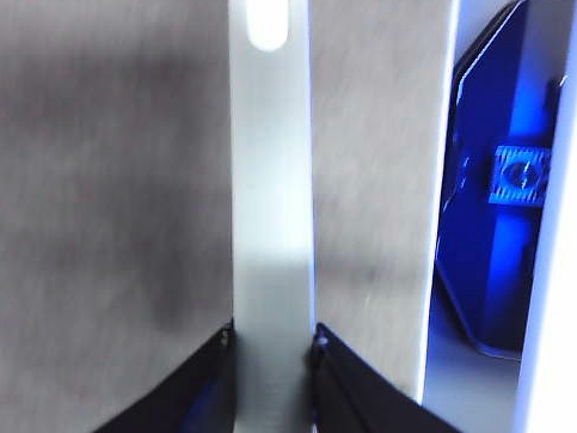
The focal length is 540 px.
the handle @ (271, 184) vs the point at (489, 10) nearer	the handle @ (271, 184)
the point at (8, 322) depth (from camera)	0.252 meters
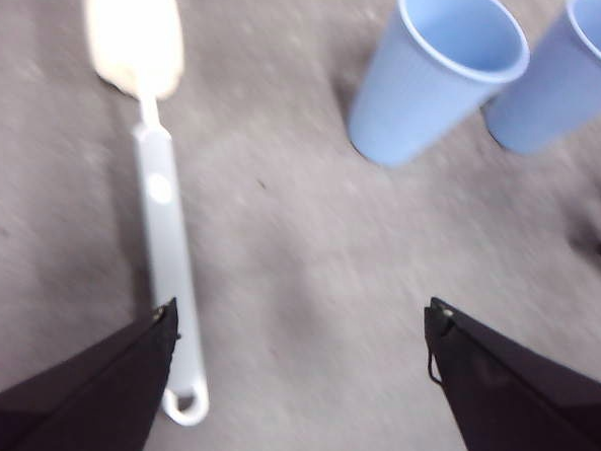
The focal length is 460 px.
the point at (341, 10) vs the brush @ (164, 233) nearer	the brush @ (164, 233)
the point at (462, 293) depth (from camera)	0.311 meters
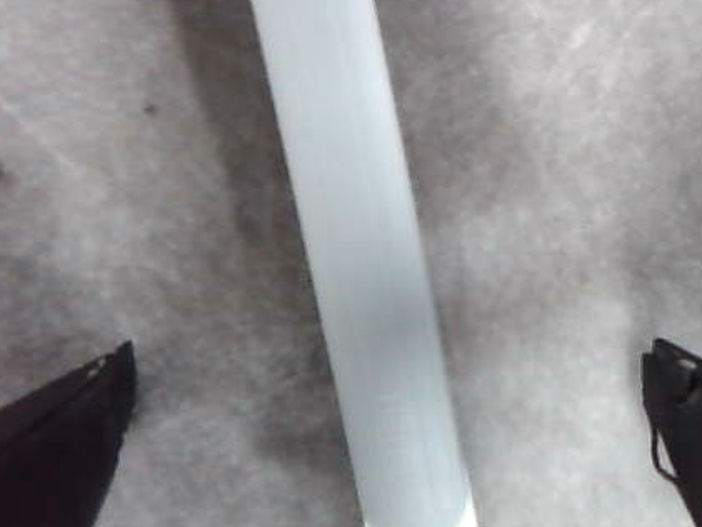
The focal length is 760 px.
the point at (537, 429) depth (from camera)	0.136 meters
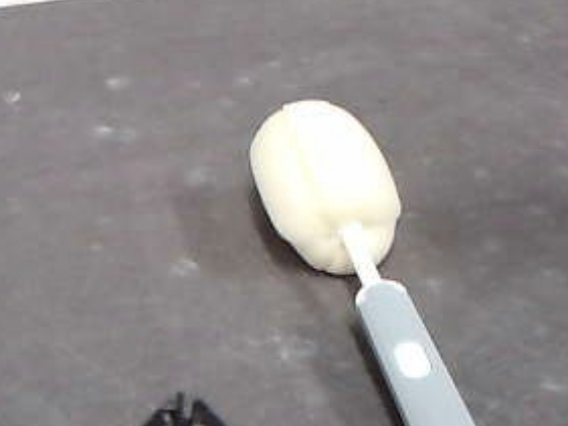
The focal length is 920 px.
the brush @ (399, 346) depth (from camera)	0.307 meters
